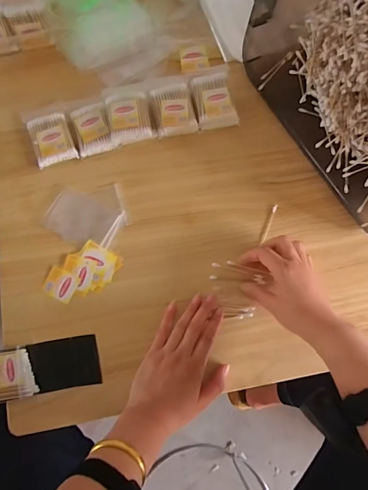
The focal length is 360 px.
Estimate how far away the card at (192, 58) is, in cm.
56.3
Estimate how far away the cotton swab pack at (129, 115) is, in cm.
53.6
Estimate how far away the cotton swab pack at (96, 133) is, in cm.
53.8
